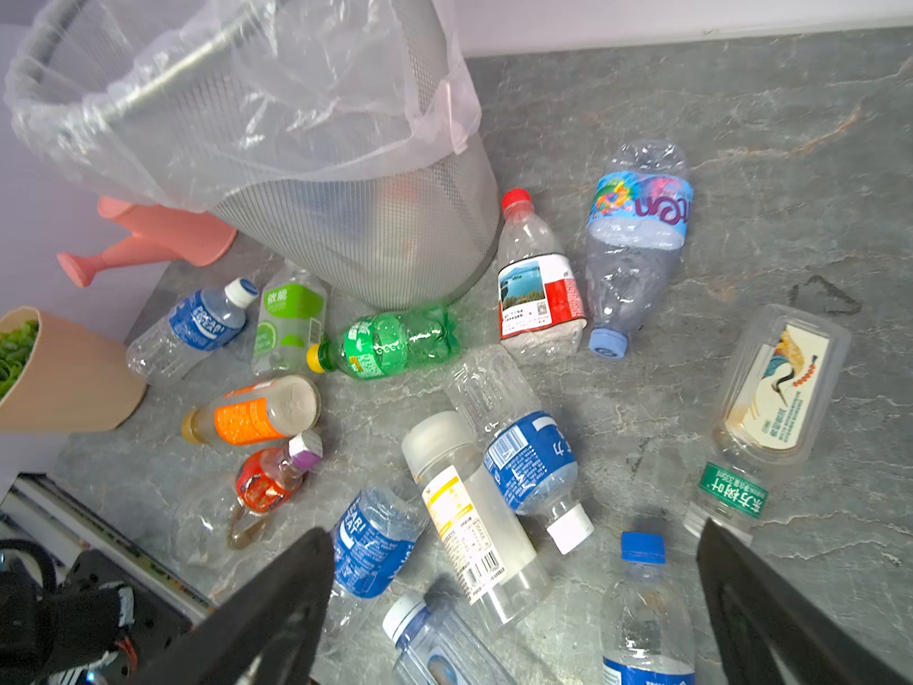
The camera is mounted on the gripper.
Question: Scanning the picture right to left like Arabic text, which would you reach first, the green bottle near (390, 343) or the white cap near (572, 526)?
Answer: the white cap

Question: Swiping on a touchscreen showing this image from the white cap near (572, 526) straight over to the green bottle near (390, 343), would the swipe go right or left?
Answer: left

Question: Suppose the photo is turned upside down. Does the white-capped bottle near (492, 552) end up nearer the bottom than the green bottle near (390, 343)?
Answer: no

